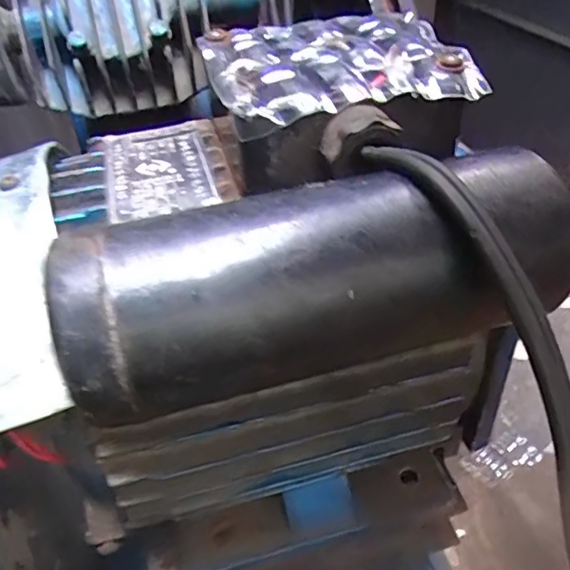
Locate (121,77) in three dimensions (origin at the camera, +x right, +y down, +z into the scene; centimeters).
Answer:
(-9.7, -12.3, 32.4)

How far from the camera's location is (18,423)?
164 millimetres

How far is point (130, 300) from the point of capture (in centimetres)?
13.8

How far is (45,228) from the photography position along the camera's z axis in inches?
7.54

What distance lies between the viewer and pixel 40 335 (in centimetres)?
17.0

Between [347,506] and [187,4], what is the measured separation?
0.296 meters

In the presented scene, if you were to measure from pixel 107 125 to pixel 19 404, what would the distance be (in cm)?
23.1

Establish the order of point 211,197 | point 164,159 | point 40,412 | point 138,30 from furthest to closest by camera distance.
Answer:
point 138,30, point 164,159, point 211,197, point 40,412

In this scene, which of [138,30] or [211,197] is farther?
[138,30]

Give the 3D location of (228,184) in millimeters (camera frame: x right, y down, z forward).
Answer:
(-21, -38, 205)

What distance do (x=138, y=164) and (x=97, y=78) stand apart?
0.442 feet

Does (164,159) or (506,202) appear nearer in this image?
(506,202)

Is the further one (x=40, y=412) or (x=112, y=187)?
(x=112, y=187)

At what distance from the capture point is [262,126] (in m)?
0.173

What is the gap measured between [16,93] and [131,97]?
6.9 centimetres

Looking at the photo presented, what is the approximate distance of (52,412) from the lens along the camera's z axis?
0.166 meters

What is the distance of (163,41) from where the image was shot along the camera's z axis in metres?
0.325

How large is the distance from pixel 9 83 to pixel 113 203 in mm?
179

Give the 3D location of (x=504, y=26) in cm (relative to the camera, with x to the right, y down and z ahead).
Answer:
(60.3, -71.1, 150.0)

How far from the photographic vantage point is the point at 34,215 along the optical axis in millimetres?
193

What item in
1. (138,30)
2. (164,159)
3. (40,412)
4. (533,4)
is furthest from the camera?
(533,4)

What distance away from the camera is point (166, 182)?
0.681ft

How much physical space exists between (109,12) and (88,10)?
13 millimetres
